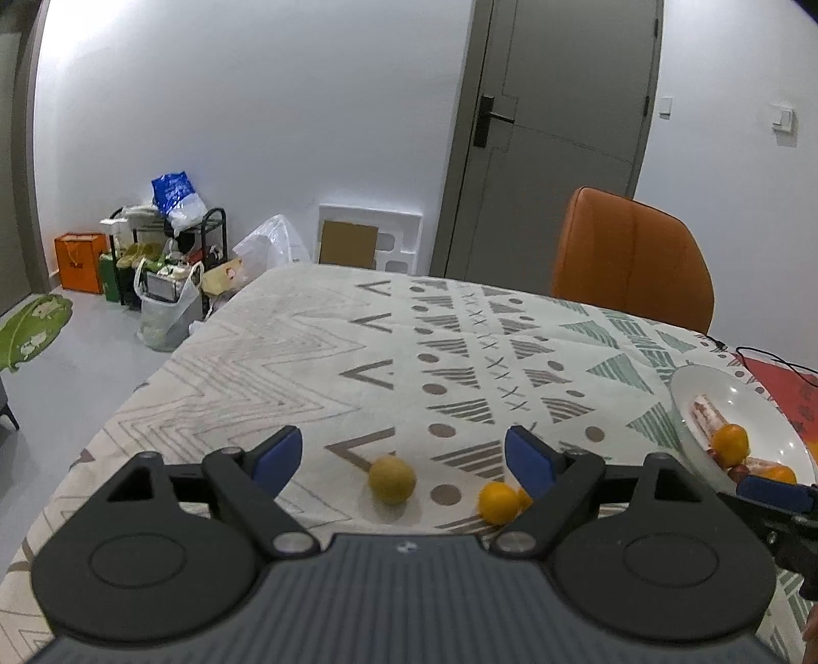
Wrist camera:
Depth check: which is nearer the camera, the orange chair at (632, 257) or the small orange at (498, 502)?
small orange
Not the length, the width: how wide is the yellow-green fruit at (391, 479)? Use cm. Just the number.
2.7
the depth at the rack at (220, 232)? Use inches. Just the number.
62.6
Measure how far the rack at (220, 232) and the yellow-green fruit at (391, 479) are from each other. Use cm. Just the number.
174.6
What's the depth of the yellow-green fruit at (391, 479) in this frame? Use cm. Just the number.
19.5
